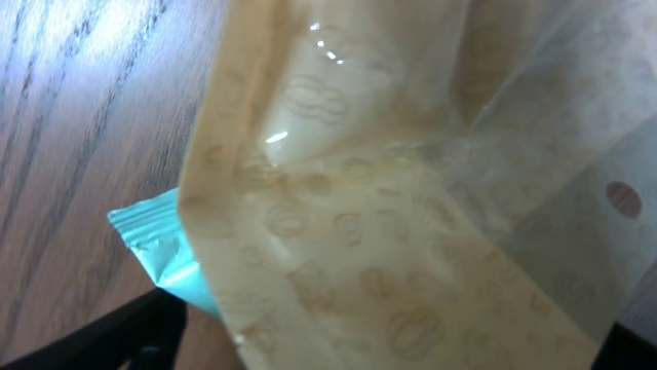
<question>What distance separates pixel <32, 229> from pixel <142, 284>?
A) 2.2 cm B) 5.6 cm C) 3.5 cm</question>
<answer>C</answer>
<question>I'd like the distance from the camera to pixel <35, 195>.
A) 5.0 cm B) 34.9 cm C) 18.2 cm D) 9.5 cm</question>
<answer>D</answer>
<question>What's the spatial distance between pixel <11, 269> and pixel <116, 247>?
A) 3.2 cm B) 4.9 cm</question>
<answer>A</answer>
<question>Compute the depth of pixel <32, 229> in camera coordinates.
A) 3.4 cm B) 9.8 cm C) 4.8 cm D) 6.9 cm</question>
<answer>B</answer>
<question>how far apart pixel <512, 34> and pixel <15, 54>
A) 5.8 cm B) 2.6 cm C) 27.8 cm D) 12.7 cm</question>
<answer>D</answer>
